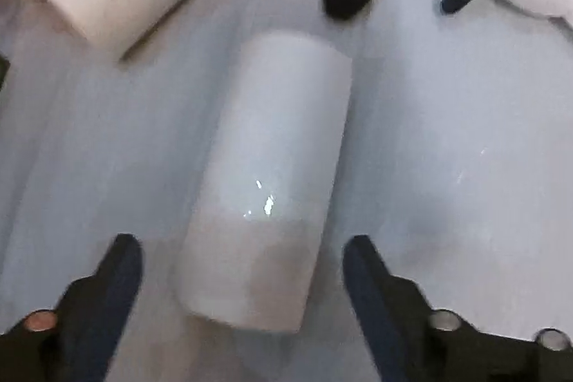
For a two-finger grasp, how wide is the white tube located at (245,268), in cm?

My estimate is 4.2 centimeters.

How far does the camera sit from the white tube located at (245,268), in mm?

Around 114 millimeters.

